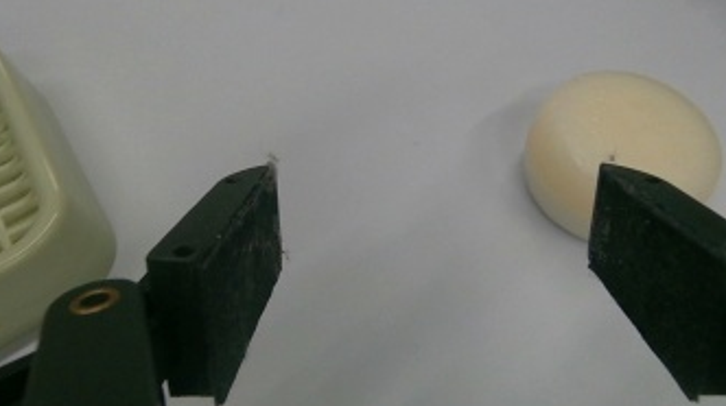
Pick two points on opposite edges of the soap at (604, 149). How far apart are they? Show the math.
Physical span ≈ 6.8 cm
Edge pixels: (525, 174), (707, 119)
Apparent span = √((707 - 525)² + (174 - 119)²) = 190 px
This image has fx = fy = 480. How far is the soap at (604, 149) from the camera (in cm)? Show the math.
Distance from the camera = focal length · physical span / apparent span = 480 · 6.8 / 190 = 17.2 cm
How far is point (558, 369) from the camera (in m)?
0.152
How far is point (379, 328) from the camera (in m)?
0.159
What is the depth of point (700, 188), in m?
0.159
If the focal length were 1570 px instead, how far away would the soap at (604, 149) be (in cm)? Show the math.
Distance from the camera = focal length · physical span / apparent span = 1570 · 6.8 / 190 = 56.2 cm
